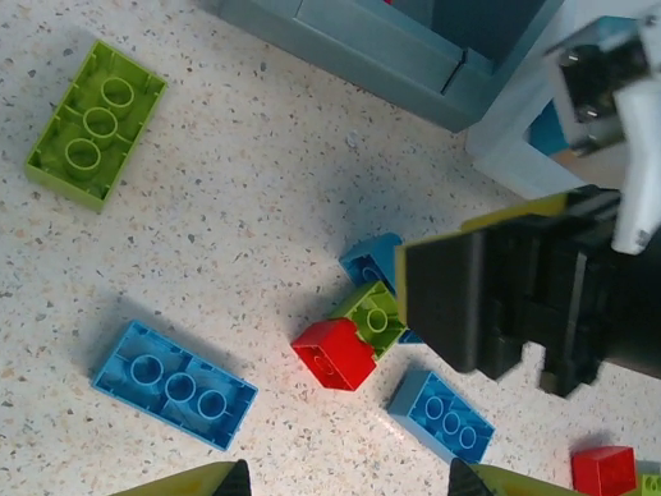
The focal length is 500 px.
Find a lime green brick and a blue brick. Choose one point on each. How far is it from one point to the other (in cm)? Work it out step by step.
Lime green brick: at (81, 154), depth ≈ 20.3 cm
Blue brick: at (148, 373), depth ≈ 21.0 cm
Gap across the image ≈ 9.5 cm
Depth gap = 21.0 - 20.3 = 0.7 cm
Straight-line distance = sqrt(gap across the image^2 + depth gap^2) = sqrt(9.5^2 + 0.7^2) = 9.5 cm
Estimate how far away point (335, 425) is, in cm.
27.5
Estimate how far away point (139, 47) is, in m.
0.24
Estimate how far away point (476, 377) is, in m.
0.33
